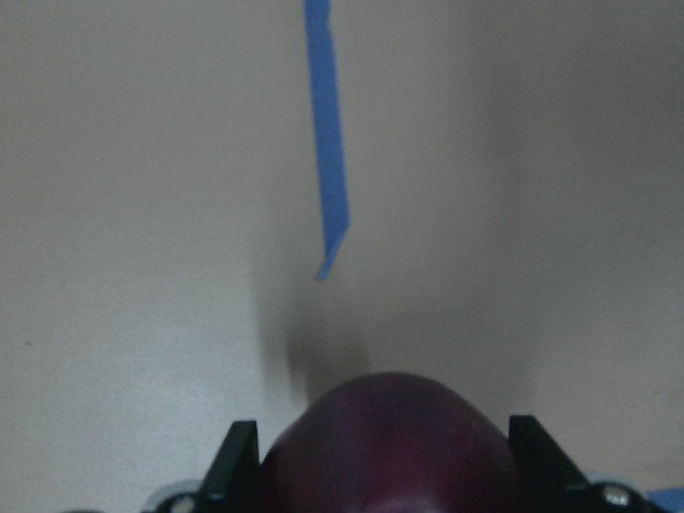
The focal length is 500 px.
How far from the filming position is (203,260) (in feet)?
0.580

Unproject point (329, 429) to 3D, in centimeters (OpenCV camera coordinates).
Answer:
(-0.3, 4.1, 11.9)

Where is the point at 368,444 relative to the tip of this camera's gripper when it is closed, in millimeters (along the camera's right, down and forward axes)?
(-6, -16, -49)

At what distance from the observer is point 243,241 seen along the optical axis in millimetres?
177

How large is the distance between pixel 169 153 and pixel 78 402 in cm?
9.5

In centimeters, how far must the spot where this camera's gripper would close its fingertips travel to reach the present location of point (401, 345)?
3.3

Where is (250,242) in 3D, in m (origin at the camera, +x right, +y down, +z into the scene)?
(-0.033, -0.005, 0.177)

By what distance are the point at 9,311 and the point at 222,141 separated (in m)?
0.097

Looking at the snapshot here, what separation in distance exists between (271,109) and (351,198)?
0.137 feet

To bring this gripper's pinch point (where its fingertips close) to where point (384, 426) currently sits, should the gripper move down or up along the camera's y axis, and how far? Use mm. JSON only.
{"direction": "up", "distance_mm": 18}

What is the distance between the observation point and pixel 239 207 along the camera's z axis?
0.579ft

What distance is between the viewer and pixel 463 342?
181mm

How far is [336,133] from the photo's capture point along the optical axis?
0.177 metres

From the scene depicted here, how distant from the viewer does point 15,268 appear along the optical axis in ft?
0.574

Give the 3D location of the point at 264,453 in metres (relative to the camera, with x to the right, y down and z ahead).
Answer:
(-0.029, 0.071, 0.179)

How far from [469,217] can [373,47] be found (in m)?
0.069

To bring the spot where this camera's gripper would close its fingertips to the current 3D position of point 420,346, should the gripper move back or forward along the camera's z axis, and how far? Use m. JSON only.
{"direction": "forward", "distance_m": 0.020}

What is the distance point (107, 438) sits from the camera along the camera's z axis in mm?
178

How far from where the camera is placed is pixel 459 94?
6.99 inches

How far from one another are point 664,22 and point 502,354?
0.134m

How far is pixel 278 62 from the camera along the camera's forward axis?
0.175 meters

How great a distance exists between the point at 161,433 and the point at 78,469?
33 millimetres
